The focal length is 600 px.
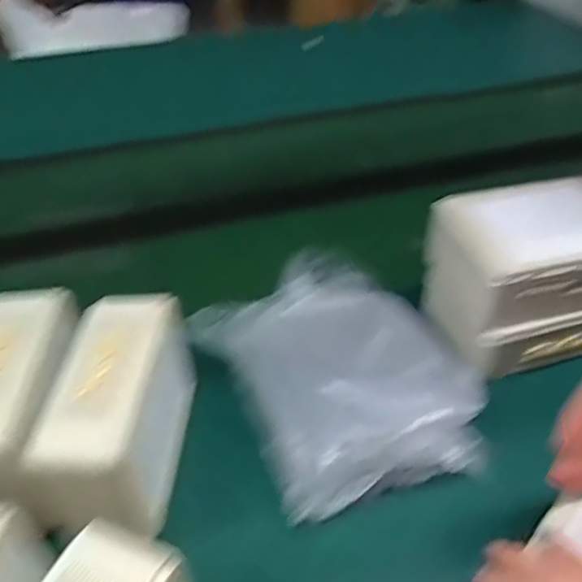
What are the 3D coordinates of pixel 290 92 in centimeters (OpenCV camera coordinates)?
(-0.1, -43.5, 131.6)

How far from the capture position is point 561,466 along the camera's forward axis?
350mm

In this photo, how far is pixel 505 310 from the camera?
0.452 metres

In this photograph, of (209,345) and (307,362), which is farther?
(209,345)

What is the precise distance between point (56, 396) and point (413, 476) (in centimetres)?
24.5

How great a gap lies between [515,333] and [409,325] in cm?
8.1

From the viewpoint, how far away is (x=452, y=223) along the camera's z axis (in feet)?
1.530

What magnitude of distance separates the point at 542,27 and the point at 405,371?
1073mm

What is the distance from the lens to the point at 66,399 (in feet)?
1.169

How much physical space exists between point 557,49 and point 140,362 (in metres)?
1.178

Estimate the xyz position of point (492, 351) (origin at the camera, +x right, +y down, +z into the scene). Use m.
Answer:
(0.157, 0.047, 0.470)

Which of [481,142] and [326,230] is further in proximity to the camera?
[481,142]

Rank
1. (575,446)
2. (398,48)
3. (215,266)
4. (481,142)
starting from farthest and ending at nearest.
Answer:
(398,48) > (481,142) > (215,266) > (575,446)

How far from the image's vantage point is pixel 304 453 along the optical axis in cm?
40.7

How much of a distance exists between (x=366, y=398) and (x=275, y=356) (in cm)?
8.4

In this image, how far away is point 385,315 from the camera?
0.480 m

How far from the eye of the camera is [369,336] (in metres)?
0.454

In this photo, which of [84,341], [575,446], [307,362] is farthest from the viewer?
[307,362]

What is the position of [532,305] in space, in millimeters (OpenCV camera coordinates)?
(183, 11, 456)

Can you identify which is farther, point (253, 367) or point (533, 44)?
point (533, 44)

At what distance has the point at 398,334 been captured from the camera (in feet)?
1.520

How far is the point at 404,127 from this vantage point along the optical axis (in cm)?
88.2

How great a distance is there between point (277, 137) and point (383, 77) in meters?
0.480
